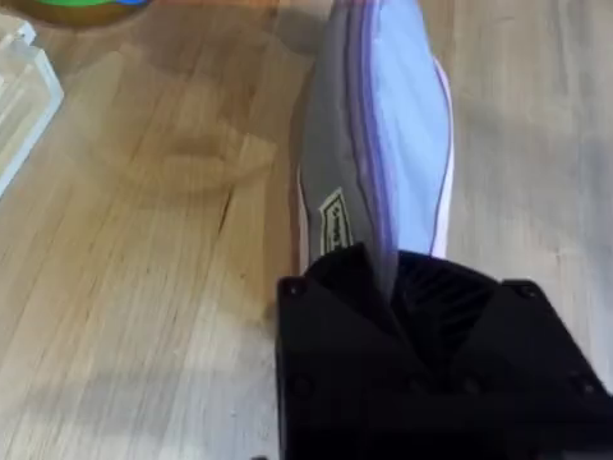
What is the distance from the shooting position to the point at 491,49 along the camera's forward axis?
1.243 ft

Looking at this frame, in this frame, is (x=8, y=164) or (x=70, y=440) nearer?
(x=70, y=440)

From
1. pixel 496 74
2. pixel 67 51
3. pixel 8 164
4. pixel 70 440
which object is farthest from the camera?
pixel 496 74

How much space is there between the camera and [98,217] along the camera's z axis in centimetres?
27.0

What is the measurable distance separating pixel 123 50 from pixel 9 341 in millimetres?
209

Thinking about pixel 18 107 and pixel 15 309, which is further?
pixel 18 107

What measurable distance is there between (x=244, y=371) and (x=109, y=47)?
0.243m

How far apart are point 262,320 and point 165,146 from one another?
0.425ft

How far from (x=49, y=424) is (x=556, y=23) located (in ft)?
1.516

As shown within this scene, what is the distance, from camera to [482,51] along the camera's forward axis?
376 millimetres

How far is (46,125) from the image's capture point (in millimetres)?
288

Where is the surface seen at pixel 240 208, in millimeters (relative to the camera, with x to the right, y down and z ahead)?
(-41, -13, 287)

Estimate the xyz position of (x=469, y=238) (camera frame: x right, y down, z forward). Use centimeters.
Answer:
(10.2, 0.5, 30.6)

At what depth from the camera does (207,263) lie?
0.269 m

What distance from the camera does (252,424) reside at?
0.782ft

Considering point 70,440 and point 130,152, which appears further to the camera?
point 130,152

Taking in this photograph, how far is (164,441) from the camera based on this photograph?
22.8cm

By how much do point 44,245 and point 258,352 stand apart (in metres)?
0.138

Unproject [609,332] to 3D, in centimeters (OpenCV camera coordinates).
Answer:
(18.1, 6.2, 29.5)

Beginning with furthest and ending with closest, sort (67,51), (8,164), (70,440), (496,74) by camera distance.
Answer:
1. (496,74)
2. (67,51)
3. (8,164)
4. (70,440)

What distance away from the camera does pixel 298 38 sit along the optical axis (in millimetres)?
352

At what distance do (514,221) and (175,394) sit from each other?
23.6 cm

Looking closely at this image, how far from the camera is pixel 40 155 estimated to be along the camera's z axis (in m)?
0.279
